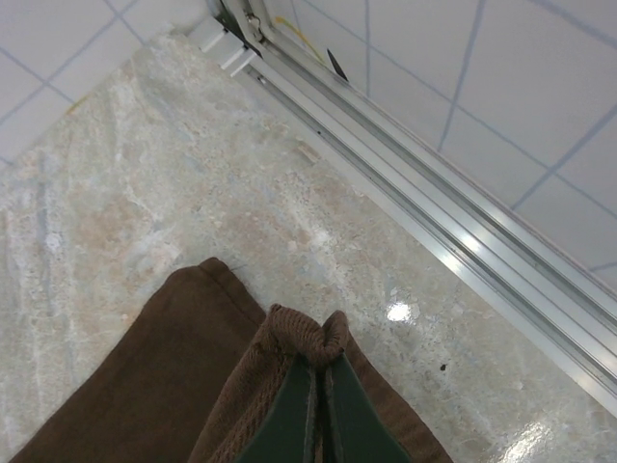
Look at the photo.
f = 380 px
Distance of the spot at <100, 251> from camera < 10 cm?
=> no
Are the camera and the spot at <490, 90> separated by more than 50 cm?
=> no
What's the 3D distance the spot at <562, 127> to the spot at <100, 251> (cm)?
=> approximately 30.5 cm
Tell me how far it is between the spot at <391, 272> and the spot at <419, 212>. (in cm)
=> approximately 5.7 cm
In terms of distance from the camera, does the spot at <112, 247> exceed the spot at <562, 127>?
=> yes
Find the distance between the spot at <391, 272> and the camera. (in cm)
=> approximately 23.8 cm
Could you work out the distance between the spot at <112, 247> and the spot at <490, 90> (cm)?
=> approximately 27.2 cm
Find the depth of the spot at <419, 212>. (in cm)
=> approximately 27.0 cm
